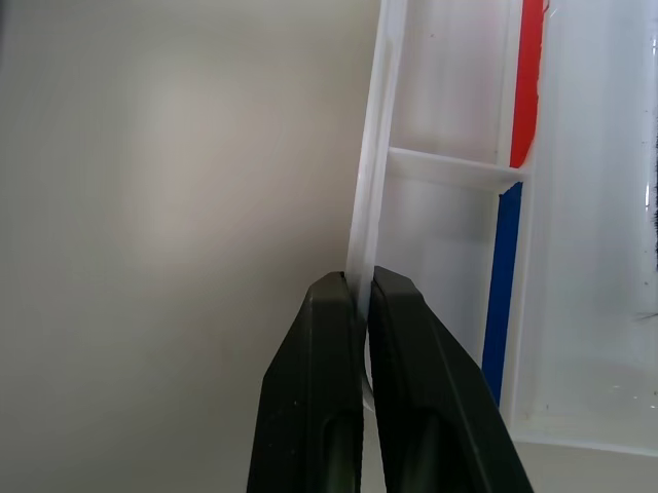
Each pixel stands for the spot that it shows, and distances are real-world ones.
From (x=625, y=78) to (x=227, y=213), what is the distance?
0.415 feet

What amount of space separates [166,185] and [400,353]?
0.080 meters

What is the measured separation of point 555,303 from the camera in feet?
0.369

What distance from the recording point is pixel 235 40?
11.7 centimetres

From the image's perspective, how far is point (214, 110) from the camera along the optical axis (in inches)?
4.49

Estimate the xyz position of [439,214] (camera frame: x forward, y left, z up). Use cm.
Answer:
(11.4, -3.3, 0.9)

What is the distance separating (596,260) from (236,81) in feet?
0.380

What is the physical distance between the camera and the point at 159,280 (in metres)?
0.108

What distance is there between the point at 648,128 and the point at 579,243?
4.5cm

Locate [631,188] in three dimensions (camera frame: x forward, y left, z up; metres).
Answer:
(0.120, -0.093, 0.017)

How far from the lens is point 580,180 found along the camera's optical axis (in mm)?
118

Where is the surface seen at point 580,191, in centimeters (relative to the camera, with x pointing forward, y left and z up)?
(11.8, -7.5, 1.6)

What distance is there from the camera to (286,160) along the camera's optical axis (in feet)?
0.368

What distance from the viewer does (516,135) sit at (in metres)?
0.114

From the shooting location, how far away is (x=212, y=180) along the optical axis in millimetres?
112

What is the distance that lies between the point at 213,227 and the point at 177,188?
1.5cm

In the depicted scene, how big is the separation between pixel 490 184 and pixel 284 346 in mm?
78

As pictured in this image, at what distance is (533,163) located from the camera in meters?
0.111
